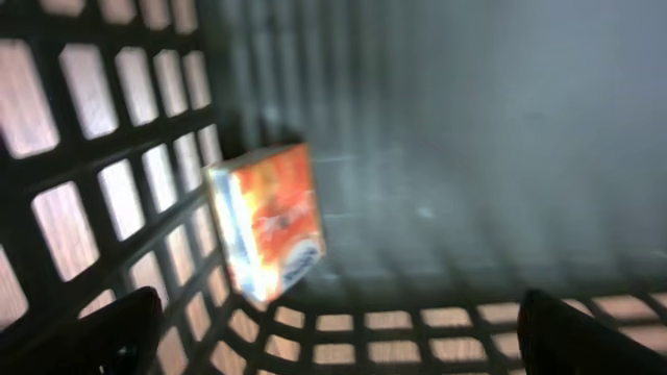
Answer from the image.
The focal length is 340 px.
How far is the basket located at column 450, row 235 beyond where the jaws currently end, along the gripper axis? 11.0 centimetres
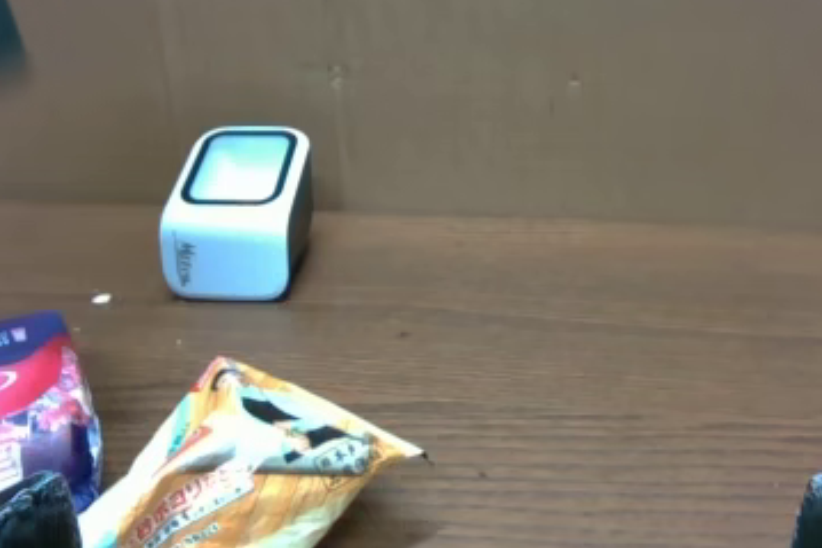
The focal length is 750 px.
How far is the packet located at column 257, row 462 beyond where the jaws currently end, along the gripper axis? 15.2 centimetres
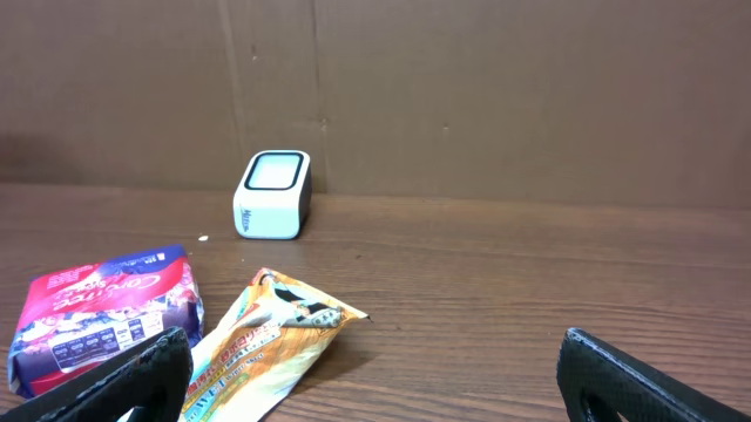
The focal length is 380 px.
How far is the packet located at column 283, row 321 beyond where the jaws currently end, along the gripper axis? 16.1 centimetres
